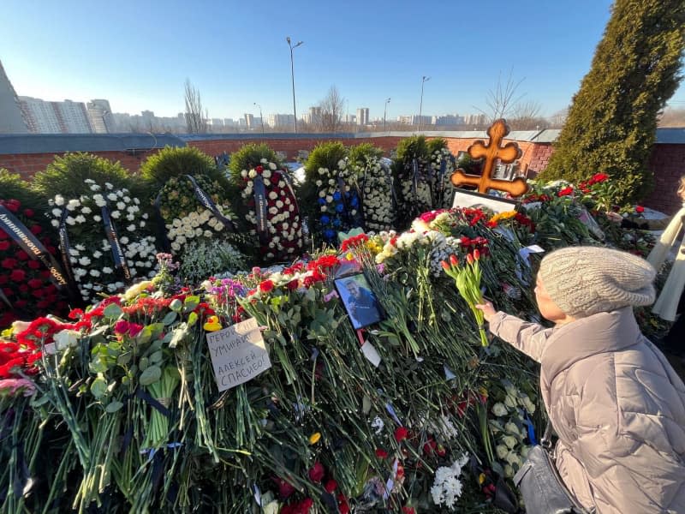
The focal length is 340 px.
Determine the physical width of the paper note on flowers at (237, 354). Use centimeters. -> 22 cm, roughly.
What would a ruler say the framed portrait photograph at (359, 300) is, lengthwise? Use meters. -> It comes to about 0.21 m.
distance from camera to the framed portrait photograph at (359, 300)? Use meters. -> 1.30 m, roughly.
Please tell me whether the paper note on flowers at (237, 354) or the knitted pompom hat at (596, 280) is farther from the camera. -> The paper note on flowers is the more distant one.
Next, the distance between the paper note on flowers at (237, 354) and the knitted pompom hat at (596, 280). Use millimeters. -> I get 1060 mm.
